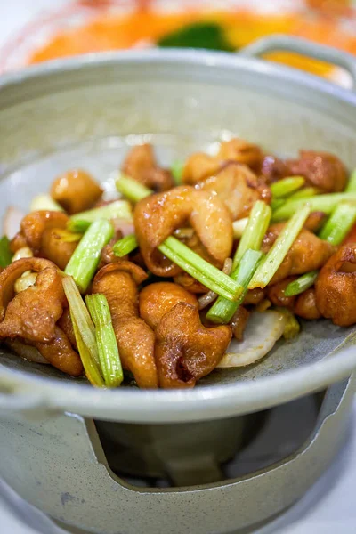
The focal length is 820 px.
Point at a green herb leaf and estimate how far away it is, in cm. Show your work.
Pixel: (198, 37)
Opposite edges: (158, 40), (225, 37)
Apparent size = √((225 − 158)² + (40 − 37)²) = 67 px
Real size ≈ 6.0 cm
Depth = focal length × real size / apparent size = 820 × 6.0 / 67 = 73.4 cm
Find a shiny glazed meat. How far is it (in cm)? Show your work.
Pixel: (129, 319)
Opposite edges: (113, 263), (148, 387)
Apparent size = √((148 − 113)² + (387 − 263)²) = 129 px
Real size ≈ 5.8 cm
Depth = focal length × real size / apparent size = 820 × 5.8 / 129 = 36.9 cm
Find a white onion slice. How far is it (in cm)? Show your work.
Pixel: (254, 339)
Opposite edges: (218, 367), (281, 313)
Apparent size = √((281 − 218)² + (367 − 313)²) = 83 px
Real size ≈ 4.0 cm
Depth = focal length × real size / apparent size = 820 × 4.0 / 83 = 39.5 cm
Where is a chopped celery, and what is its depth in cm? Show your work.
Pixel: (81, 317)
Opposite edges: (66, 276), (98, 365)
Apparent size = √((98 − 66)² + (365 − 276)²) = 95 px
Real size ≈ 4.2 cm
Depth = focal length × real size / apparent size = 820 × 4.2 / 95 = 36.3 cm
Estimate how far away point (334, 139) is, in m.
0.486
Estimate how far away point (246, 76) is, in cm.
50.7
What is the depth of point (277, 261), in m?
0.387
